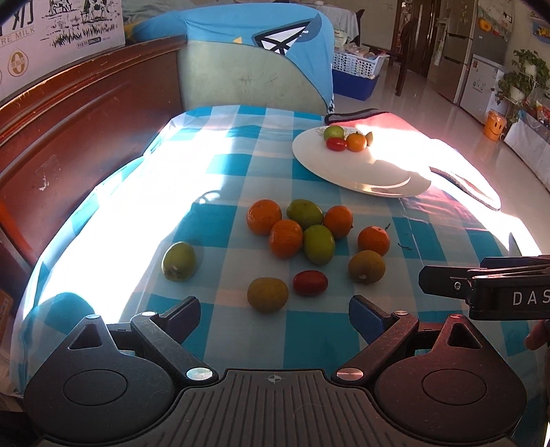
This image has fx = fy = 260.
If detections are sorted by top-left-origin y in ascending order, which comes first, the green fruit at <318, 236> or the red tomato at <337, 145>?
The red tomato

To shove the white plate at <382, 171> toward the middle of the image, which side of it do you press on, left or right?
Right

